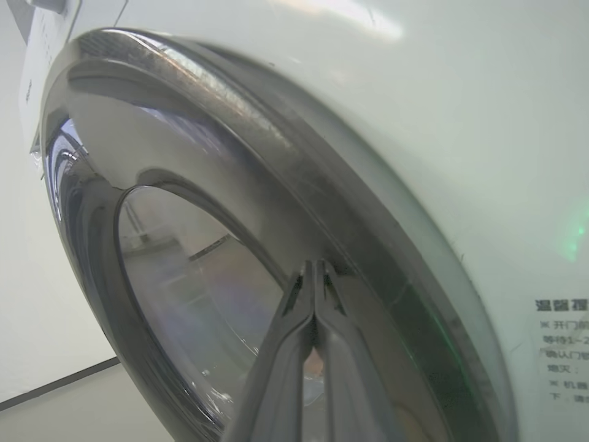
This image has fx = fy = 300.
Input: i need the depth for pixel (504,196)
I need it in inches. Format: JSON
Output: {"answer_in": 3.3}
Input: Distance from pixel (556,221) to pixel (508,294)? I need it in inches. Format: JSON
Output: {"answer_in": 1.0}
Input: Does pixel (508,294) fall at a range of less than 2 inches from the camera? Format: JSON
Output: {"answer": false}
